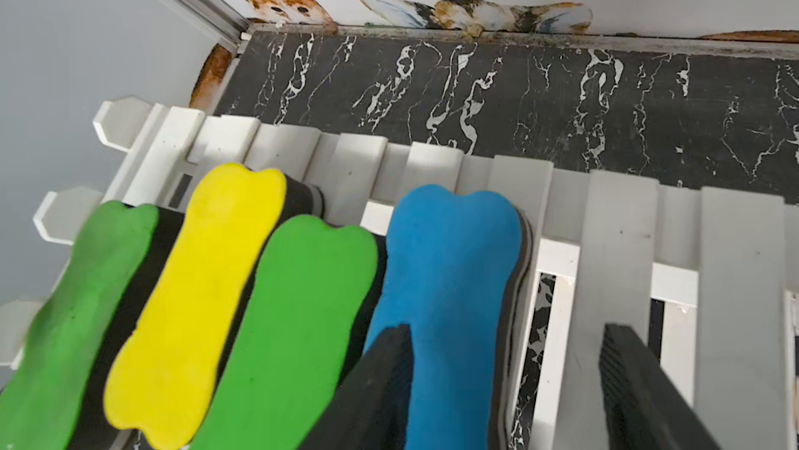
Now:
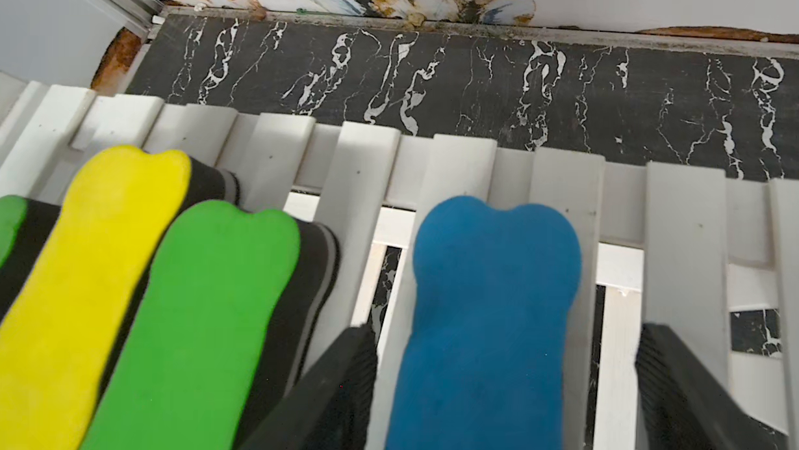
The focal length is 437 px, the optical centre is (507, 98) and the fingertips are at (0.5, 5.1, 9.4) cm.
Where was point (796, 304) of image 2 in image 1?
out of view
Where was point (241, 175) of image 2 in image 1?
[325, 189]
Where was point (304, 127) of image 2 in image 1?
[378, 147]
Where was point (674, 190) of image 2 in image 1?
[730, 217]
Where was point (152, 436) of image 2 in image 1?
[259, 416]
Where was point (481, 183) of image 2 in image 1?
[539, 202]
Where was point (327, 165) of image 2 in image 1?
[398, 182]
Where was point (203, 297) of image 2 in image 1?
[298, 300]
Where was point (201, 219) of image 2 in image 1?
[295, 231]
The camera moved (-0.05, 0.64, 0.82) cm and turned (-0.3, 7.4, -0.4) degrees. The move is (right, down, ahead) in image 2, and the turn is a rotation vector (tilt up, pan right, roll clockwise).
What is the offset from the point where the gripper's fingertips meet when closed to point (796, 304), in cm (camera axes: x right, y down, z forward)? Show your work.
Match in image 1: out of view, so can't triangulate
Estimated depth ≈ 10.2 cm
Right of the camera ≈ 6.8 cm
Down from the camera ≈ 4.5 cm
Offset = (right, down, depth) − fingertips = (6.8, 4.5, 10.2) − (0.5, 5.1, 9.4) = (6.3, -0.6, 0.8) cm
Is that point where the fingertips would close? no
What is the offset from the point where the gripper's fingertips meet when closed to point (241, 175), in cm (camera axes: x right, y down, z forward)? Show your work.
Match in image 1: (325, 189)
Lens distortion: small, but non-square pixels can throw off triangulation
Estimated depth ≈ 14.0 cm
Right of the camera ≈ -8.5 cm
Down from the camera ≈ 2.3 cm
Offset = (right, down, depth) − fingertips = (-8.5, 2.3, 14.0) − (0.5, 5.1, 9.4) = (-9.0, -2.8, 4.6) cm
Is that point where the fingertips would close? no
